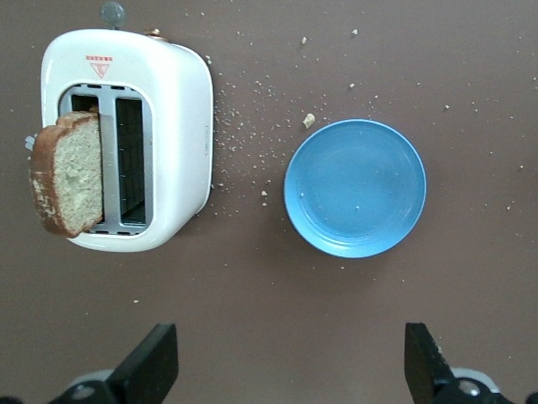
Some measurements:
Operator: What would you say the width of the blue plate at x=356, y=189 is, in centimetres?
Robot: 19.9 centimetres
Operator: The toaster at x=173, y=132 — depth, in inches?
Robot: 14.9 inches
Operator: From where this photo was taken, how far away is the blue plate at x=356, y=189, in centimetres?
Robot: 55.4 centimetres
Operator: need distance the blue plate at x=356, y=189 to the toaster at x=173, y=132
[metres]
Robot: 0.271 metres
